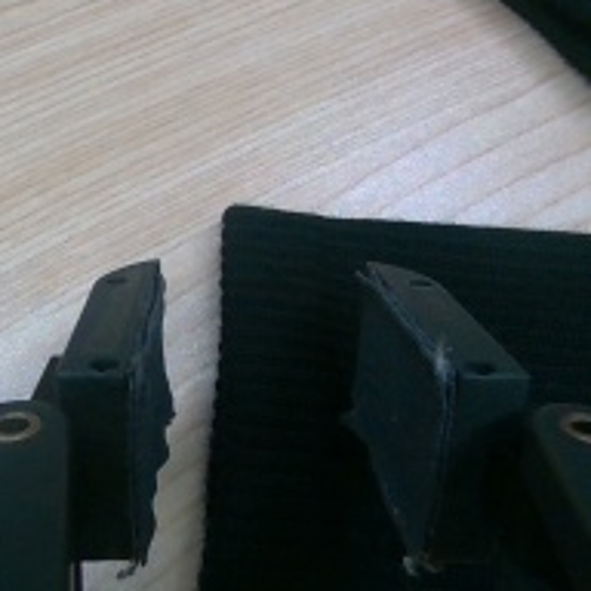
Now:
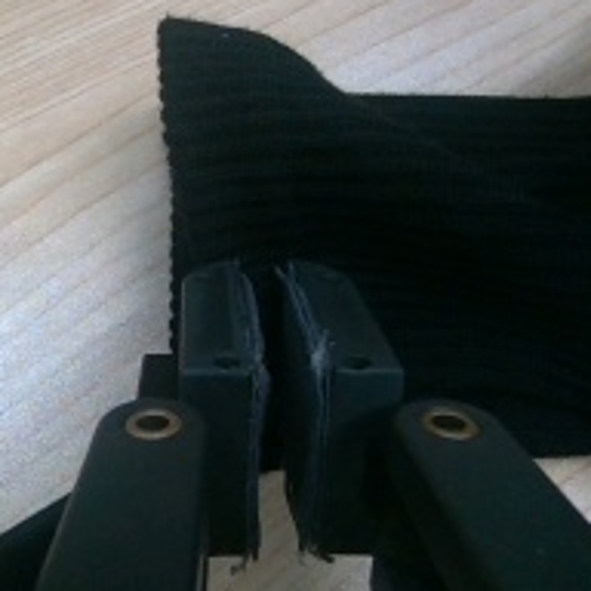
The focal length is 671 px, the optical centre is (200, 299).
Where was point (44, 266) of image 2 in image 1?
hidden
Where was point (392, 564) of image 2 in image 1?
on the gripper
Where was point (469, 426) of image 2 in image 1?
on the gripper
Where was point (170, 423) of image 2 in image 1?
on the gripper
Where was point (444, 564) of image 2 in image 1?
on the gripper
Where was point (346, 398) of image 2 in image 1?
on the gripper
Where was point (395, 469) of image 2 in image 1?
on the gripper
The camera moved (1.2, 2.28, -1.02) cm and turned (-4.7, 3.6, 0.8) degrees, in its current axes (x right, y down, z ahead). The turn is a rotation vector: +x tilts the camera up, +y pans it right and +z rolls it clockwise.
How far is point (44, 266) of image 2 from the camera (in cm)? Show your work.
In image 1: hidden, so can't triangulate
Estimated depth ≈ 12.8 cm
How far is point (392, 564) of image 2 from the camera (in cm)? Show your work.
In image 1: it moves with the camera, so can't triangulate
Estimated depth ≈ 7.2 cm
